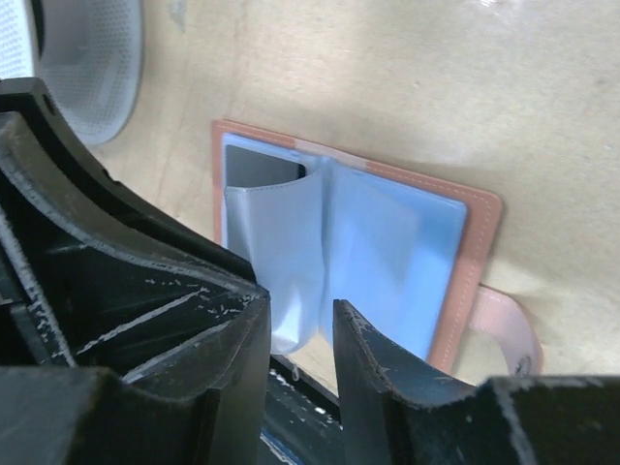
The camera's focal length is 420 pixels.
1. I need the white disc @ (85, 69) at the pinkish-tan card holder @ (472, 254). Do I move it left or right in the picture?
right
2. If we drive the gripper forward 49 centimeters, do the fingertips go past the point where they'd be even with the white disc @ (85, 69)?
yes
3. Taking the white disc @ (85, 69) as the reference, is the pinkish-tan card holder @ (472, 254) closer or farther from the camera's point of view?
closer
4. To head to the pinkish-tan card holder @ (472, 254), should the white disc @ (85, 69) move down or up in the image?
down
